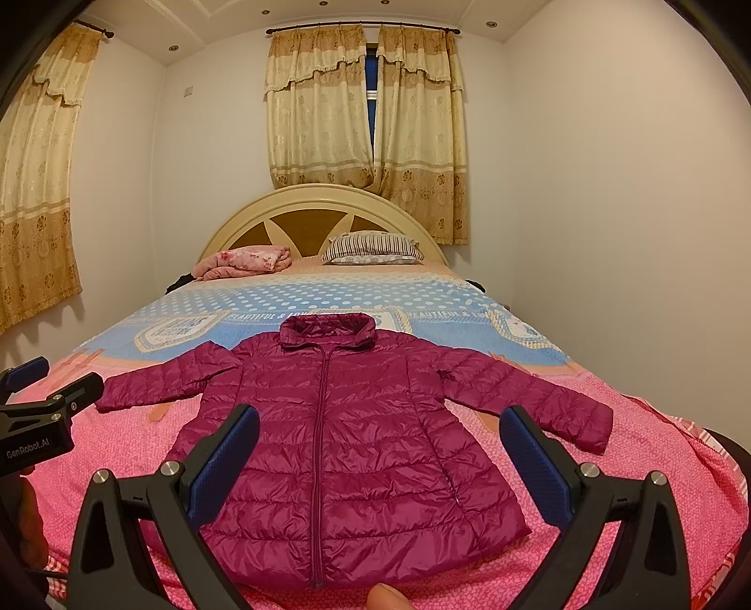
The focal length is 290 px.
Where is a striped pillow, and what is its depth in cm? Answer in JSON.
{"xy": [361, 242], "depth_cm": 172.3}
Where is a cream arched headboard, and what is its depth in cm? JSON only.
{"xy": [298, 217], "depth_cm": 188.2}
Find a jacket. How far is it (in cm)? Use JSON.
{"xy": [364, 484], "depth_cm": 29.5}
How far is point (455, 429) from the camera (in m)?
0.37
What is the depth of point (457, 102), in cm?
162.7
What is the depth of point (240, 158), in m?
1.75
